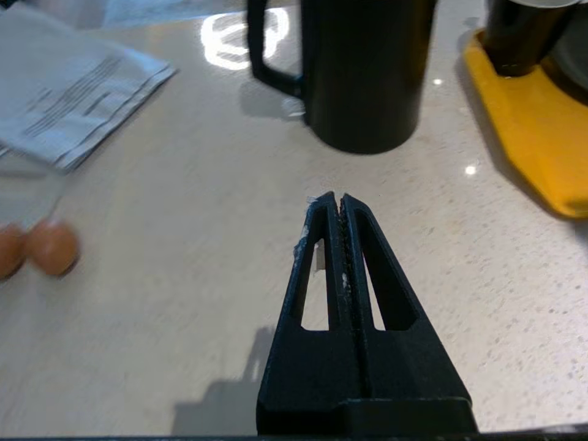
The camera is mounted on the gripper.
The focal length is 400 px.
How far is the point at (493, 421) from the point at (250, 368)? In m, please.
0.193
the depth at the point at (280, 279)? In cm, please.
37.0
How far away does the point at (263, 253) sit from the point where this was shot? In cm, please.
38.5
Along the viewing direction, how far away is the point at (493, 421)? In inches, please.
11.6
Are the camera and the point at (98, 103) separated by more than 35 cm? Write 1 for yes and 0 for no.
1
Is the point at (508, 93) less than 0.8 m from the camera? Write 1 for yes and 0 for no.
1
